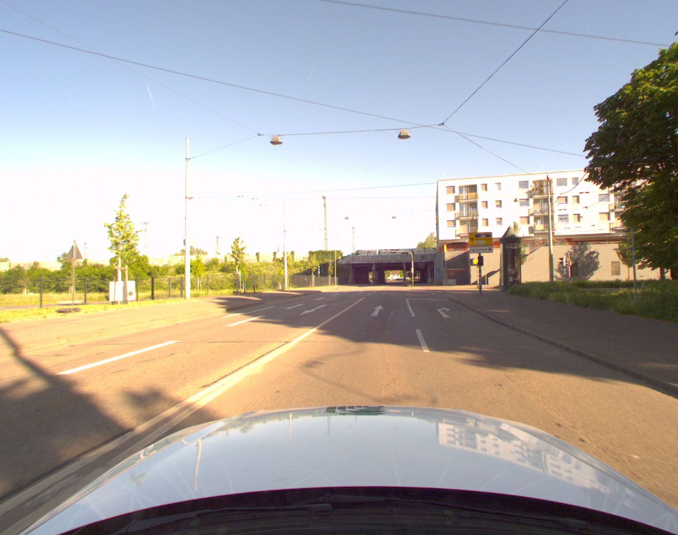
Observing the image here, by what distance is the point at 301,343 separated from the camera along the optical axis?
8.00 meters

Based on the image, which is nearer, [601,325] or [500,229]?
[601,325]

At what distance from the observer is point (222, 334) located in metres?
9.88

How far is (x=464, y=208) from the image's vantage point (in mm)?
58532

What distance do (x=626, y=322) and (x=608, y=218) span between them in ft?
178

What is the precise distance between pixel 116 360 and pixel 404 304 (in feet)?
52.0

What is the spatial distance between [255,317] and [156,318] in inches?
147

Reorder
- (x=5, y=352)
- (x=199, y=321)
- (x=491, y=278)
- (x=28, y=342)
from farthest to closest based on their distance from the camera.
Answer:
(x=491, y=278) → (x=199, y=321) → (x=28, y=342) → (x=5, y=352)

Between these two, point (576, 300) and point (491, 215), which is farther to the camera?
point (491, 215)

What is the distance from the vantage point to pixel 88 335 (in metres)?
10.3

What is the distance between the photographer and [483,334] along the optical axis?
913cm

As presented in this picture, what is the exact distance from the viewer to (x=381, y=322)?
38.9ft

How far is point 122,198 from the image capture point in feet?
65.5

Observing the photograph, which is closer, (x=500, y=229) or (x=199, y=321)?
(x=199, y=321)

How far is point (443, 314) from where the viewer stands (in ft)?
48.1

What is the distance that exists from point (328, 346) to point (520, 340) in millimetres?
4603

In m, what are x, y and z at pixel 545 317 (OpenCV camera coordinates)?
(6.96, 1.67, 11.75)

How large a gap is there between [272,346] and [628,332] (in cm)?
834

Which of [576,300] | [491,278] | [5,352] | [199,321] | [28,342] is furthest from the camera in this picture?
[491,278]

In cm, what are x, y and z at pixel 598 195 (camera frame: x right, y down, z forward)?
(3927, -1076, 5266)

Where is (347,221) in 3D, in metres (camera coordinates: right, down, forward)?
(1.03, -5.35, 41.73)

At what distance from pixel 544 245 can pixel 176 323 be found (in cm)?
5457

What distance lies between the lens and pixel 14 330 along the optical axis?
34.9 feet
